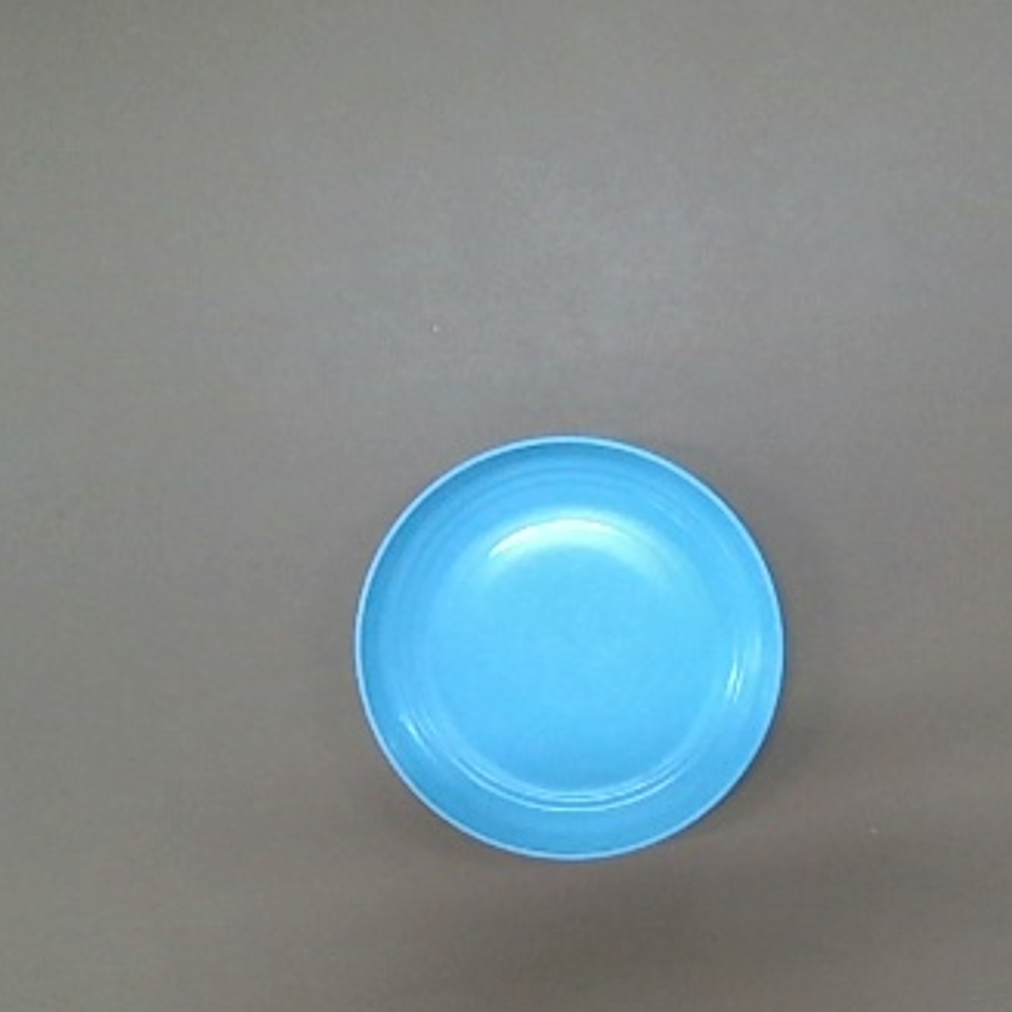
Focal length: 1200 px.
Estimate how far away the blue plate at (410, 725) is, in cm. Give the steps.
True size: about 19.9 cm
Edge pixels: (354, 648), (784, 648)
Size in the image = 784 - 354 = 430 px
Depth = focal length * true size / size in the image = 1200 * 19.9 / 430 = 55.5 cm
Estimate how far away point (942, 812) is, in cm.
58.9
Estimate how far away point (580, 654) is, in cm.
57.3
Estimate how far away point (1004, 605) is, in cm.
57.4
